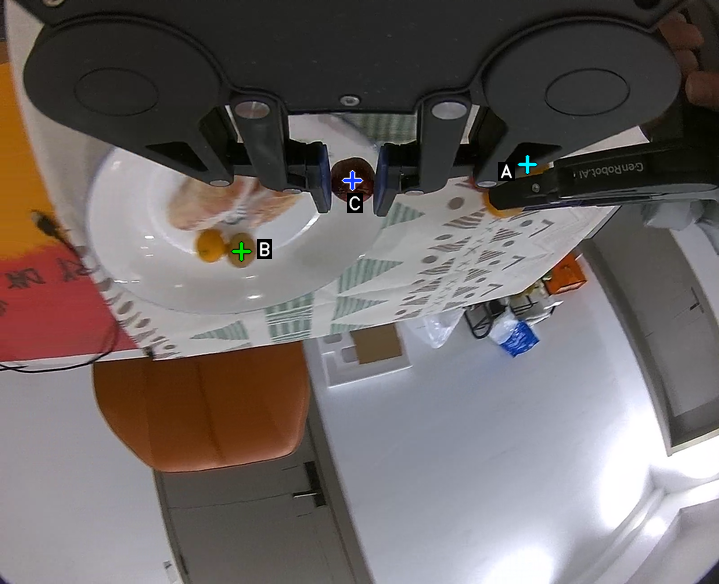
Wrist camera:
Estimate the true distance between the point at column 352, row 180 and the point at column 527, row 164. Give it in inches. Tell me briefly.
About 2.6 inches, straight-line.
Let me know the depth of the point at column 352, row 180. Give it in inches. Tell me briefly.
Roughly 4.8 inches from the viewpoint.
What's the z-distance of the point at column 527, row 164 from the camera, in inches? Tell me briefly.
Approximately 3.0 inches.
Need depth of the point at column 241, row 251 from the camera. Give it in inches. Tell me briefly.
Somewhere near 9.6 inches.
